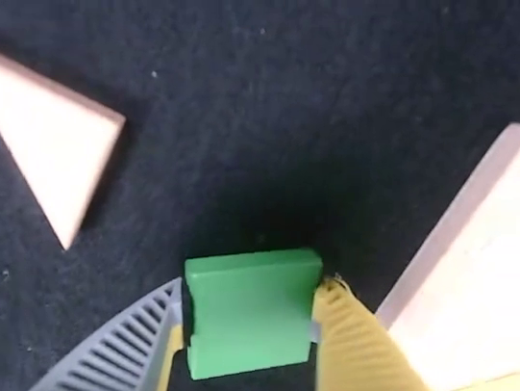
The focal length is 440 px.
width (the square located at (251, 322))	3.2 cm
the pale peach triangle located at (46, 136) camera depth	9.3 cm
